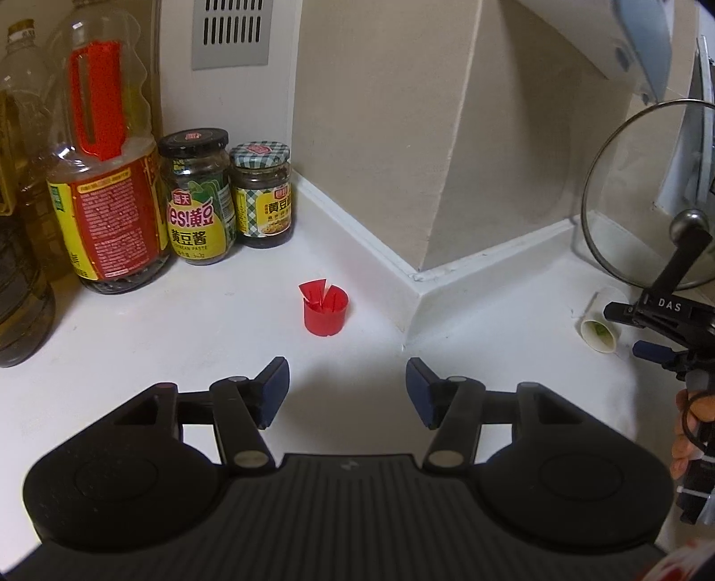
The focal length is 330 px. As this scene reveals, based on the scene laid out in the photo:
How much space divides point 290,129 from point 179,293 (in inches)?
8.43

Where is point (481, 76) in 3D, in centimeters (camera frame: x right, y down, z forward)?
(7.8, -12.1, 15.5)

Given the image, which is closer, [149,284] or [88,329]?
[88,329]

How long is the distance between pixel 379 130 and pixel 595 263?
41.9cm

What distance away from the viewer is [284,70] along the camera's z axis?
0.297 m

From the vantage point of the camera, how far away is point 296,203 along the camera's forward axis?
35.1 cm

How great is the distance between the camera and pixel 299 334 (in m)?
0.257

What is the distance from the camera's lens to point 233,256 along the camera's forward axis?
32.5 cm

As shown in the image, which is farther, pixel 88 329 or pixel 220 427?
pixel 88 329

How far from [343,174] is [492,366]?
20.8 centimetres

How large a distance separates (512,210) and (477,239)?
0.049m

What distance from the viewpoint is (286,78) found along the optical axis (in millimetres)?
304

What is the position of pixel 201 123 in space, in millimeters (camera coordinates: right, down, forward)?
(-149, -164, 288)

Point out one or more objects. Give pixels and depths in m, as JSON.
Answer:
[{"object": "small red plastic cap", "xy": [325, 309], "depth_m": 0.268}, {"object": "white counter", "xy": [188, 340], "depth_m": 0.237}]

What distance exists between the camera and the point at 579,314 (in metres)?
0.314

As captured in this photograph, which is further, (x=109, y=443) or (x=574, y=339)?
(x=574, y=339)

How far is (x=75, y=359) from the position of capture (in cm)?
19.9

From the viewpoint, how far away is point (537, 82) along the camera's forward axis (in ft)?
0.592
